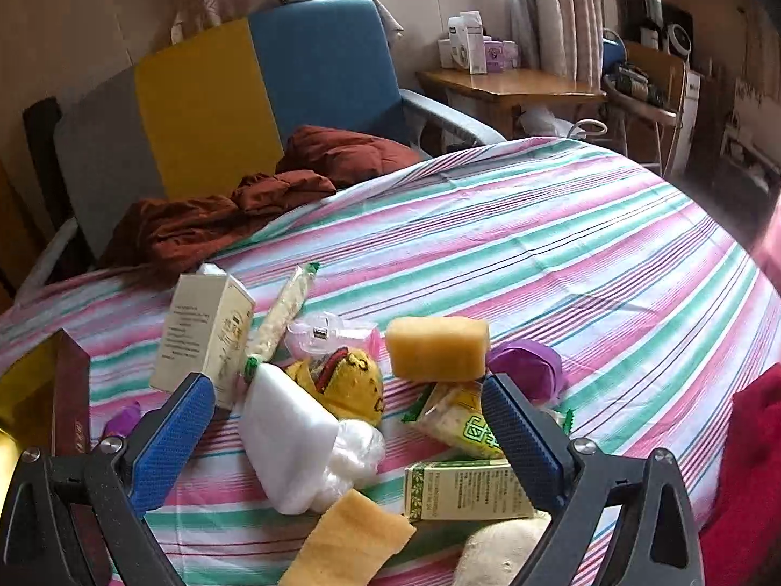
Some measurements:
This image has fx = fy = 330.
Verify: width of the yellow sponge @ (430, 349) > 18 mm?
(A) No (B) Yes
Answer:
(B) Yes
Give me the depth of the yellow sponge @ (430, 349).
(A) 711 mm (B) 200 mm (C) 377 mm
Answer:
(B) 200 mm
How far away does the purple packet @ (535, 366) sit from the point where this was shot?
(A) 400 mm (B) 186 mm
Answer:
(B) 186 mm
Measure how far the purple packet @ (535, 366) and the yellow sponge @ (430, 349) are from each other.
(A) 37 mm (B) 73 mm
Answer:
(B) 73 mm
